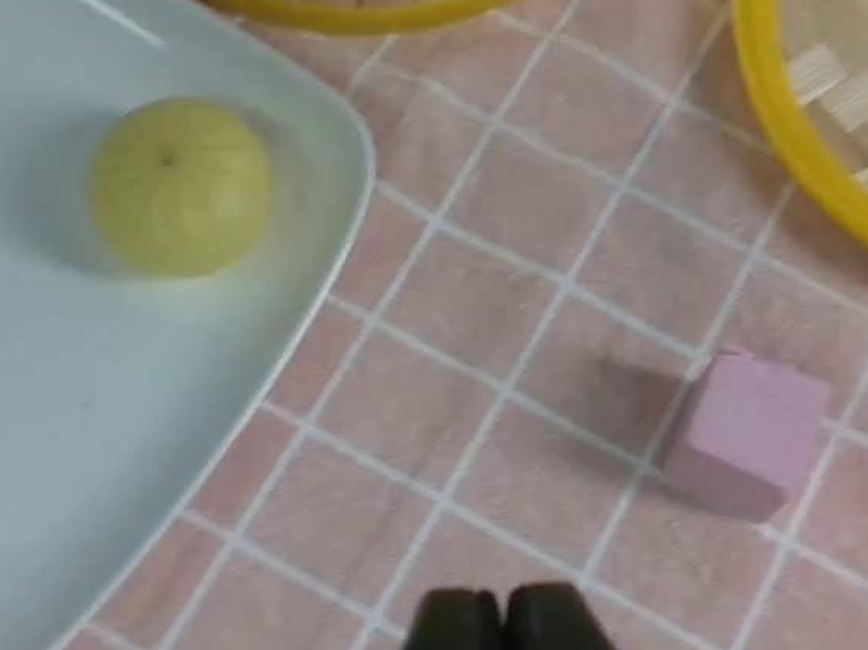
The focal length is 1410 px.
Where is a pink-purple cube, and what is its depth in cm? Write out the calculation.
Position in the image: (750, 433)
Edges: (721, 510), (777, 365)
Span in the image = sqrt((777 - 721)^2 + (510 - 365)^2) = 155 px
Actual span: about 4.7 cm
Distance = focal length * actual span / span in the image = 1410 * 4.7 / 155 = 42.8 cm
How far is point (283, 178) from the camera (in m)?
0.454
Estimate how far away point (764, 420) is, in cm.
40.5
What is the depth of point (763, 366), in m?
0.411
